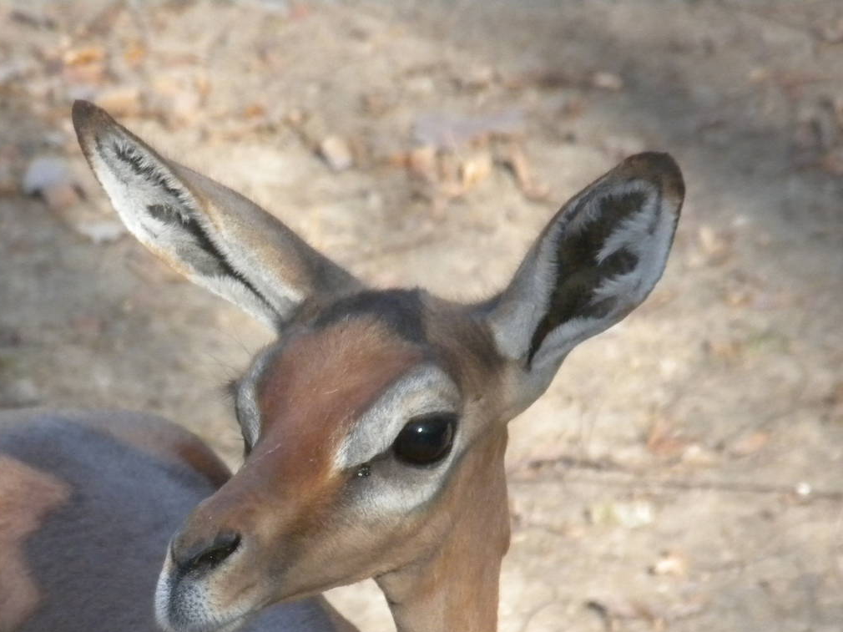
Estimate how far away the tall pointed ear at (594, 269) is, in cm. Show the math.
Edges: (500, 355), (682, 173)
Actual span ≈ 13.8 cm
Span in pixels = sqrt((682 - 500)^2 + (355 - 173)^2) = 257 px
Focal length ≈ 10050 px
Depth = focal length * actual span / span in pixels = 10050 * 13.8 / 257 = 539.6 cm
